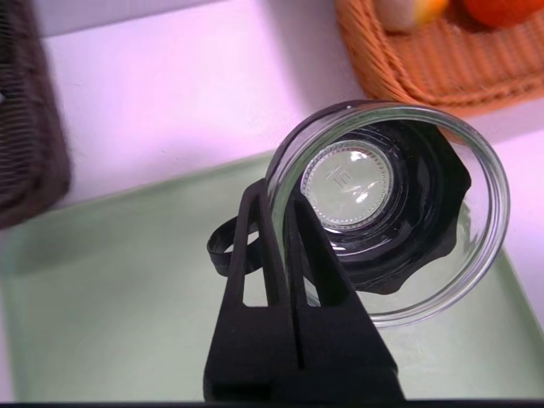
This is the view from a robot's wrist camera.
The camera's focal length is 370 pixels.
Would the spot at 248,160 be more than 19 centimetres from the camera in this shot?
Yes.
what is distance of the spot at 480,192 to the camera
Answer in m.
Looks like 0.135 metres.
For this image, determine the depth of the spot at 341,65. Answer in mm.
About 345 millimetres.
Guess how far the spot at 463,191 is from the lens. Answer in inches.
5.3 inches from the camera.
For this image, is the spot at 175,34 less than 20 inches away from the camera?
Yes.
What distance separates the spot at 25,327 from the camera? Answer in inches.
Somewhere near 10.1 inches.
